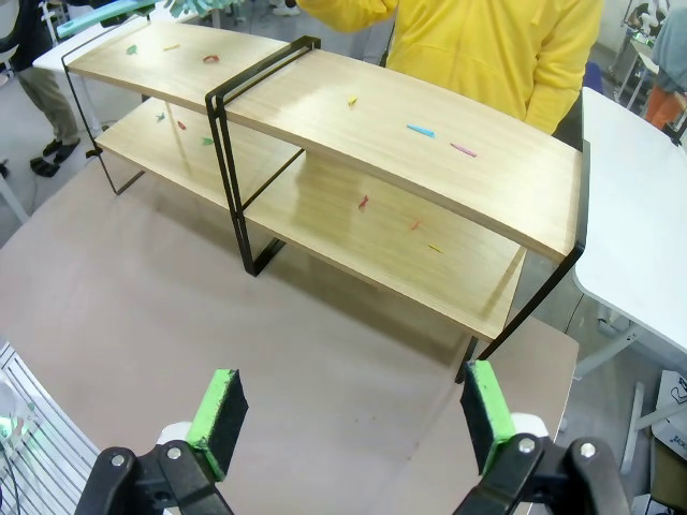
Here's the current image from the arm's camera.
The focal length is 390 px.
What's the spatial distance between the shelves at pixel [429, 150] and pixel [530, 223]? I need it in m. around 0.126 m
If I drew a straight line from pixel [135, 467] to pixel [286, 437], how long would it be? I need it in m. around 0.486 m
I'm trying to figure out if the shelves at pixel [429, 150] or pixel [102, 176] is closer to the camera. Which? the shelves at pixel [429, 150]
Which would the camera see as farther away: pixel [523, 101] or pixel [135, 467]? pixel [523, 101]
Estimate the true distance between pixel [28, 325] and pixel [16, 323]. I need it in m. around 0.039 m
Please give distance of pixel [102, 176] from pixel [523, 101]. I need it in m. around 0.938 m
Who's farther from the camera here, pixel [530, 223] or pixel [286, 437]? pixel [286, 437]
